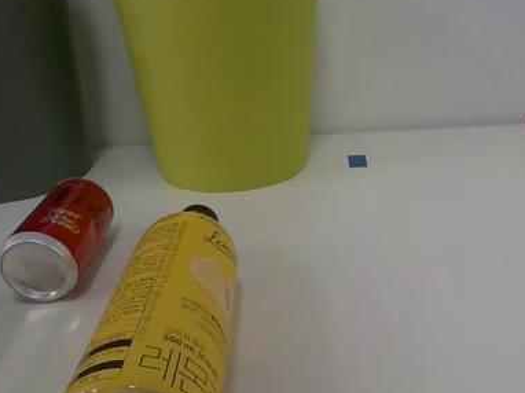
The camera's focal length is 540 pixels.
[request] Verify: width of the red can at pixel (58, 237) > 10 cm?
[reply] no
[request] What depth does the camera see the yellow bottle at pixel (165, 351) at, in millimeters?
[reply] 215 mm
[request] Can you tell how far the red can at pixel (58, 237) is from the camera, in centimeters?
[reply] 36 cm
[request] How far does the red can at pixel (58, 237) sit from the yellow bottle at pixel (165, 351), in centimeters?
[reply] 18 cm
